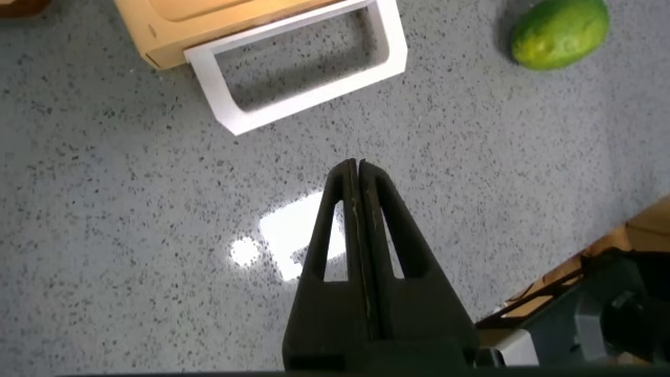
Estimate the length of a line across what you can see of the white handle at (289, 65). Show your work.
True size ≈ 14.4 cm
Opposite edges: (205, 94), (401, 29)
Size in pixels = sqrt((401 - 205)^2 + (94 - 29)^2) = 206 px
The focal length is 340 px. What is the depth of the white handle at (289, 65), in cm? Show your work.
Depth = focal length * true size / size in pixels = 340 * 14.4 / 206 = 23.8 cm
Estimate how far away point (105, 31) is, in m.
0.219
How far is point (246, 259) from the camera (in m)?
0.280
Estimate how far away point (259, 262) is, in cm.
28.4
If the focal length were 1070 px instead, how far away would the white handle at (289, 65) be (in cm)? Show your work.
Depth = focal length * true size / size in pixels = 1070 * 14.4 / 206 = 74.8 cm
